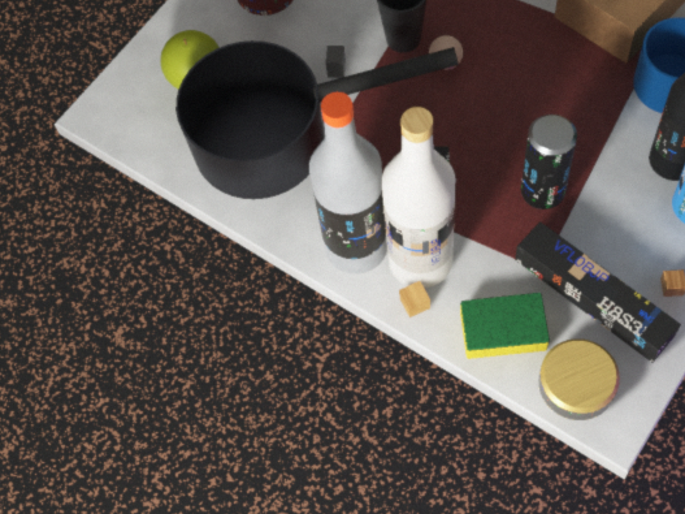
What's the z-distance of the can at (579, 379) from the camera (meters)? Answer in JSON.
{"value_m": 1.23}
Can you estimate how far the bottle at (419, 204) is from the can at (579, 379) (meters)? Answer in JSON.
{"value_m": 0.27}
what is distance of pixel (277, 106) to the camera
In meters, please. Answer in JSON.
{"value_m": 1.44}
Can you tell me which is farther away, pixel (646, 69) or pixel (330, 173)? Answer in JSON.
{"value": "pixel (646, 69)"}
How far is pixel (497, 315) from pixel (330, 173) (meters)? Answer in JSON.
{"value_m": 0.26}
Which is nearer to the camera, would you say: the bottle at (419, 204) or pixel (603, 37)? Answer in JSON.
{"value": "bottle at (419, 204)"}
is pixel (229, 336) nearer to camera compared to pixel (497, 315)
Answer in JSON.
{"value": false}
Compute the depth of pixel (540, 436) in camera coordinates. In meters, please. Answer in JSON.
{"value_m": 2.20}
